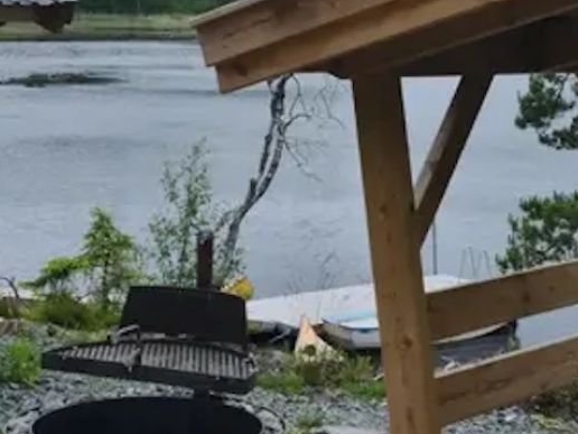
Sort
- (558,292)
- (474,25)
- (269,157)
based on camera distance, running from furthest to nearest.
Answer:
1. (269,157)
2. (558,292)
3. (474,25)

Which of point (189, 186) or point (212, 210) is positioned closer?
point (189, 186)

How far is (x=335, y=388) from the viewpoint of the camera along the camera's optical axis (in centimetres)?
756

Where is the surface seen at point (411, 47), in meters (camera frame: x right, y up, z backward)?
(0.31, 0.42, -3.51)

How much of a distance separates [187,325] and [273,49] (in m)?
1.78

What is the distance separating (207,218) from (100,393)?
193 inches

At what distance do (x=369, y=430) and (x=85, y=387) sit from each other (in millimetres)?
1616

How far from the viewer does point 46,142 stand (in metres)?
22.9

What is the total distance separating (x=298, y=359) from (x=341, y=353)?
595 mm

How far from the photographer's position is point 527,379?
4.07 metres

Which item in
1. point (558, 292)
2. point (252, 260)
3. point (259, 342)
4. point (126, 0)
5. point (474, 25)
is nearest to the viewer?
point (474, 25)

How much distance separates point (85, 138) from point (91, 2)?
10.6 meters

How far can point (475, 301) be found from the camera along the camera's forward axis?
392 cm

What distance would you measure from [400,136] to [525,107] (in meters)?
9.56

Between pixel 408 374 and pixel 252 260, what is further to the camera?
pixel 252 260

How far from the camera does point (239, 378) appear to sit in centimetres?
476

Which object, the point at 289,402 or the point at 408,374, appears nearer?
the point at 408,374

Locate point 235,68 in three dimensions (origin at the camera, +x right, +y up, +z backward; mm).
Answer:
(-136, 379, -3629)

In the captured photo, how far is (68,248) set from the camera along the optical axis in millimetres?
14641

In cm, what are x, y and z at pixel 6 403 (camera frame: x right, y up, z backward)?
(-135, -88, -695)

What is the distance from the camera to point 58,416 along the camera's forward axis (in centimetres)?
511

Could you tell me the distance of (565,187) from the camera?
18.9 m

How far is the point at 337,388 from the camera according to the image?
756 cm
